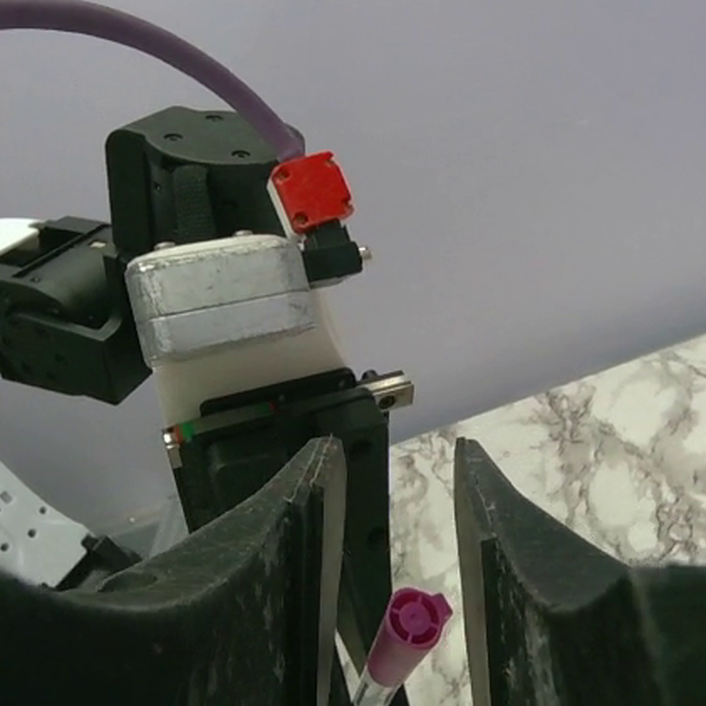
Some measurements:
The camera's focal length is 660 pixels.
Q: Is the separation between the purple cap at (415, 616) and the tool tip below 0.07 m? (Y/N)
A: Y
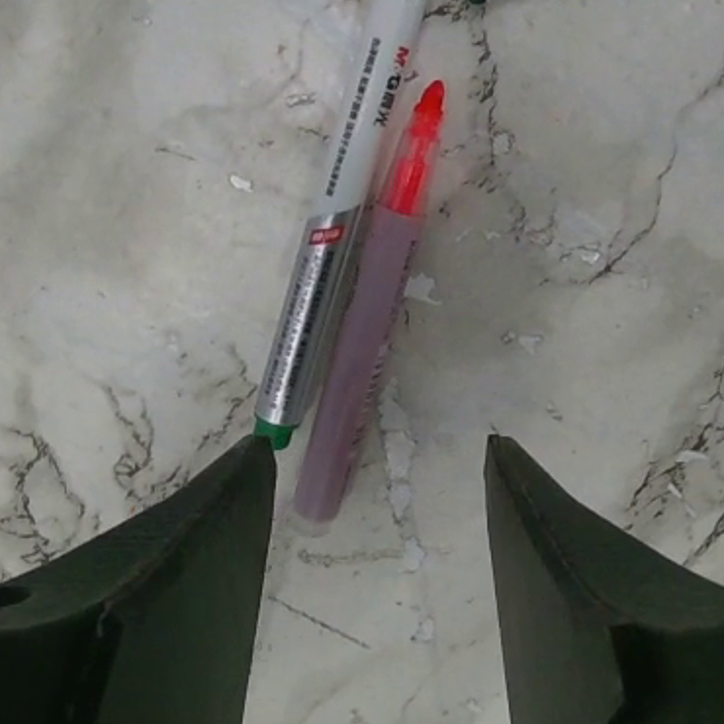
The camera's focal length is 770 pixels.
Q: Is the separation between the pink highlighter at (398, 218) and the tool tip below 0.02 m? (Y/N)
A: N
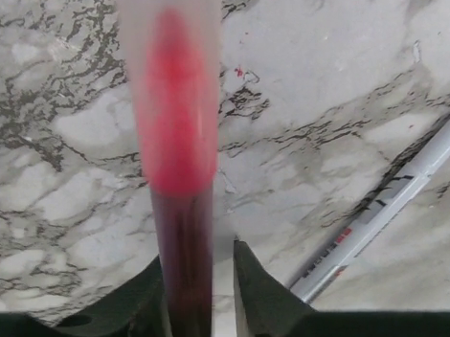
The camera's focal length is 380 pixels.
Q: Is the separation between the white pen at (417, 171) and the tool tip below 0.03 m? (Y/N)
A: N
